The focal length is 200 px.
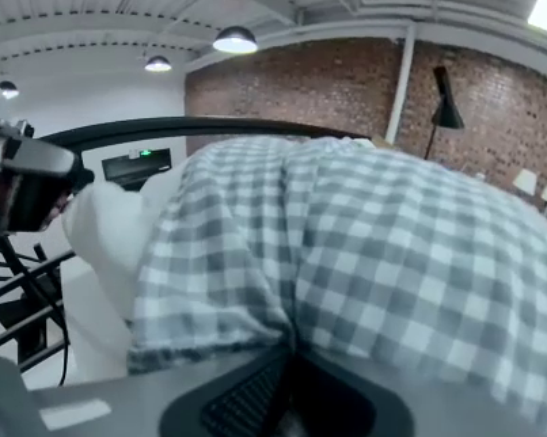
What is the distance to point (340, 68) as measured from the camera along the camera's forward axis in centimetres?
262.1

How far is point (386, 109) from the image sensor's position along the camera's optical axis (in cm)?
236.1

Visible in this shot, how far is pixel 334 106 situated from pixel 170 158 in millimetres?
5118

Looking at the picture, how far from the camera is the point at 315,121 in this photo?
3.13m

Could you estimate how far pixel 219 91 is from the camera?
456.5 cm

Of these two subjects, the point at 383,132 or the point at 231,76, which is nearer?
the point at 383,132

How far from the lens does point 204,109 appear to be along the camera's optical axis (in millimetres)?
5154

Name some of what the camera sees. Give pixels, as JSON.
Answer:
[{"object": "pillowcase", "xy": [397, 263]}]

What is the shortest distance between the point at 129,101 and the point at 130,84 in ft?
1.35

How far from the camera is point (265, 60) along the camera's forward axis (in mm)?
3463

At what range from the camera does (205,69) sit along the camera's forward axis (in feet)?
15.50

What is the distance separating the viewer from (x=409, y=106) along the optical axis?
7.053ft

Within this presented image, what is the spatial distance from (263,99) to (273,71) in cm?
55.3

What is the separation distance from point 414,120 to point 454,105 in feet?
6.92

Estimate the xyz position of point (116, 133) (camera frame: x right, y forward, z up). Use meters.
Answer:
(-0.529, 0.596, 0.298)

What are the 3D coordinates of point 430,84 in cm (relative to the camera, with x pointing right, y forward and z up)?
(182.6, 188.4, 169.3)

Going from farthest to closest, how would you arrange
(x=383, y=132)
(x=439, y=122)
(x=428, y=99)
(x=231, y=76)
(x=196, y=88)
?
(x=196, y=88)
(x=231, y=76)
(x=383, y=132)
(x=428, y=99)
(x=439, y=122)

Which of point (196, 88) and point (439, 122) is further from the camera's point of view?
point (196, 88)
